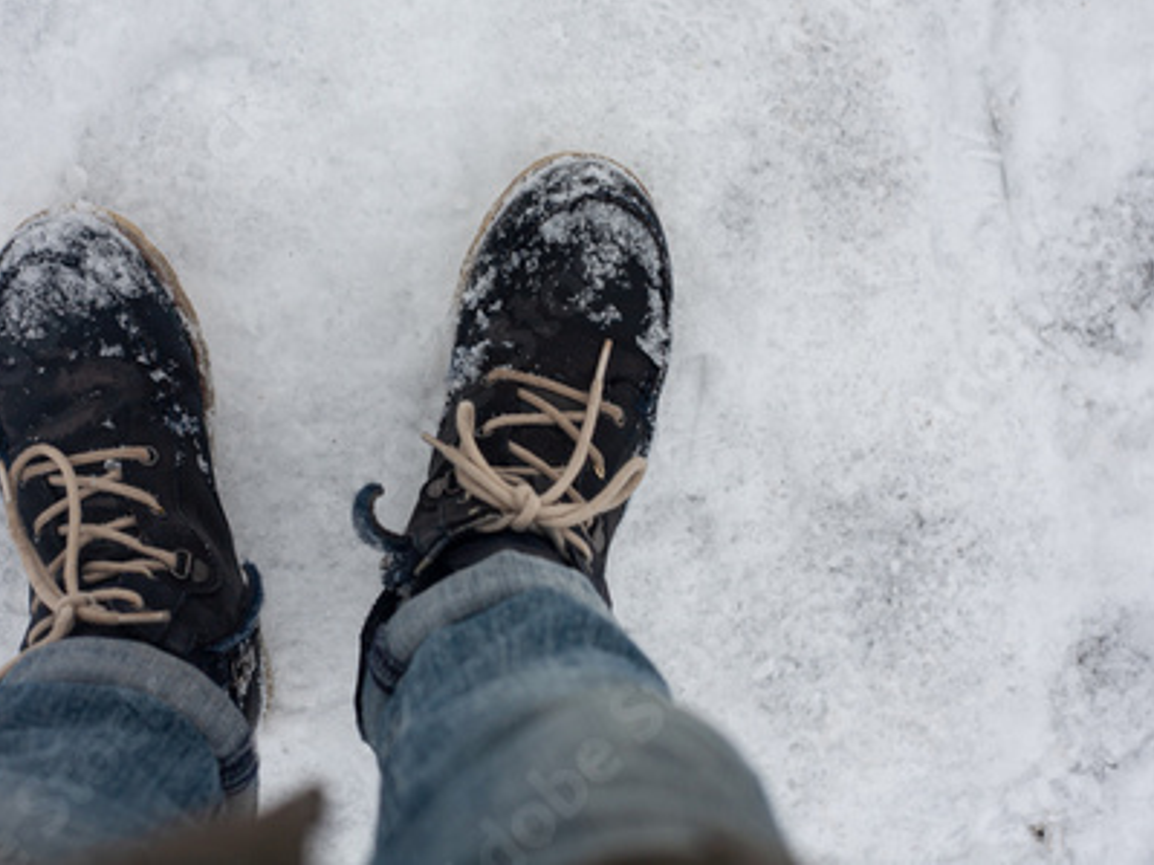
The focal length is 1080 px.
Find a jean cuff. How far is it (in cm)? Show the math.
Position in the image: (163, 689)
Edge pixels: (41, 646), (255, 753)
Apparent span = sqrt((255 - 41)^2 + (753 - 646)^2) = 239 px
Actual span ≈ 11.3 cm
Distance = focal length * actual span / apparent span = 1080 * 11.3 / 239 = 51.1 cm
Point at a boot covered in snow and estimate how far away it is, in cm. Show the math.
Position in the image: (114, 449)
Edge pixels: (44, 218), (253, 721)
Apparent span = sqrt((253 - 44)^2 + (721 - 218)^2) = 545 px
Actual span ≈ 30.1 cm
Distance = focal length * actual span / apparent span = 1080 * 30.1 / 545 = 59.6 cm
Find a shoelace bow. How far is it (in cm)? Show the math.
Position in the image: (79, 533)
Edge pixels: (70, 632), (85, 452)
Apparent span = sqrt((85 - 70)^2 + (632 - 452)^2) = 181 px
Actual span ≈ 9.3 cm
Distance = focal length * actual span / apparent span = 1080 * 9.3 / 181 = 55.5 cm
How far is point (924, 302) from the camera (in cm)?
64.9
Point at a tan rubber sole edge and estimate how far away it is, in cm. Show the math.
Position in the image: (169, 284)
Edge pixels: (99, 206), (212, 441)
Apparent span = sqrt((212 - 99)^2 + (441 - 206)^2) = 261 px
Actual span ≈ 14.6 cm
Distance = focal length * actual span / apparent span = 1080 * 14.6 / 261 = 60.4 cm
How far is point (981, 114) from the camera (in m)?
0.64
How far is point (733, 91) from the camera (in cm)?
63.0
